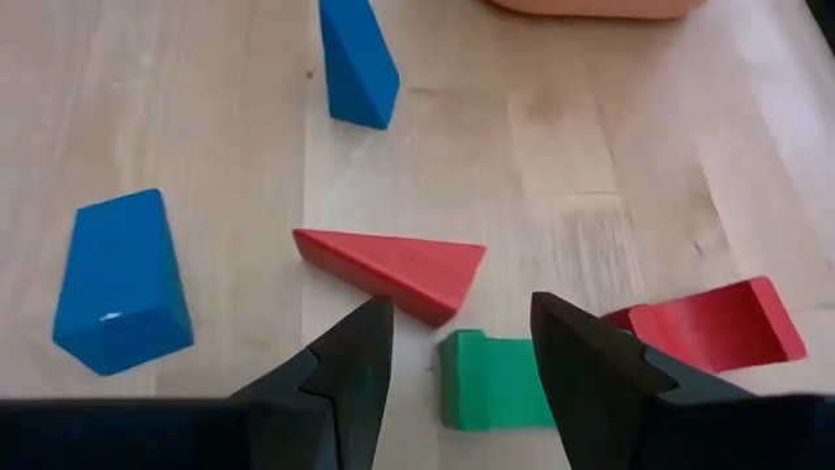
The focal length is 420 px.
Report fingertip-to-green block near (489, 381) range.
4.3 cm
How far forward is the red wedge near (392, 269), measured from the fingertips along where the gripper points?
2.7 cm
Gripper needs to go left or right to reach the red wedge near (392, 269)?
left
